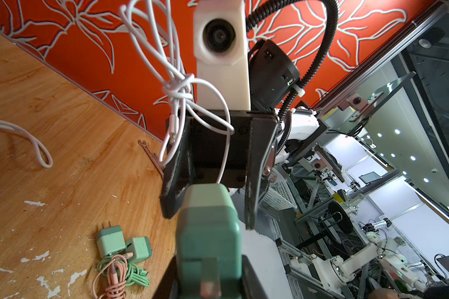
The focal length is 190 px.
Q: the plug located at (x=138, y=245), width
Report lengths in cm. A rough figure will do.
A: 5cm
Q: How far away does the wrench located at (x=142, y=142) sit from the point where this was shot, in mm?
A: 628mm
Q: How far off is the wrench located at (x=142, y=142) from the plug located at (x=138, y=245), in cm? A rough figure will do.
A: 34cm
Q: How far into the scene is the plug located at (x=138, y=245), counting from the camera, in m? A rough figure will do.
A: 0.37m
